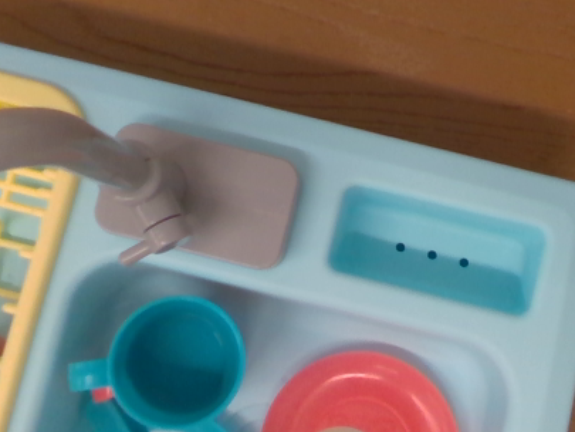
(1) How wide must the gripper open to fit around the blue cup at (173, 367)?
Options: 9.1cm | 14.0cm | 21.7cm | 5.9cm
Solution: 5.9cm
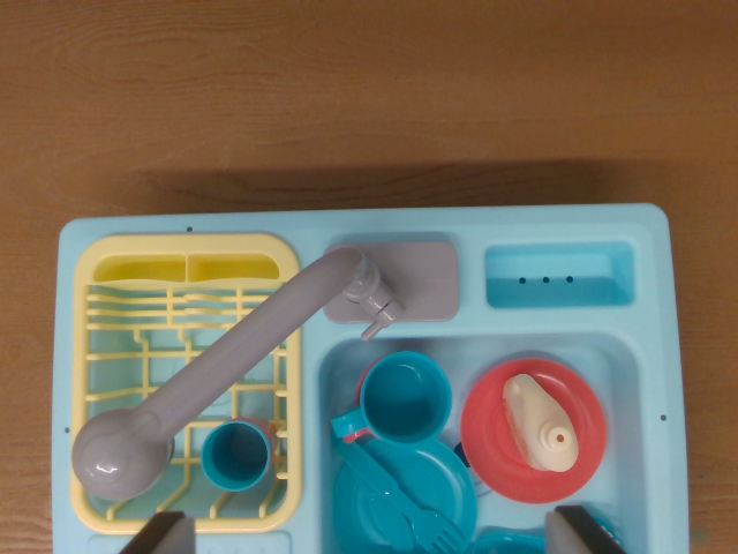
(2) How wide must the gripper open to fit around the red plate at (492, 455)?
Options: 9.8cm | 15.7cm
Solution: 9.8cm
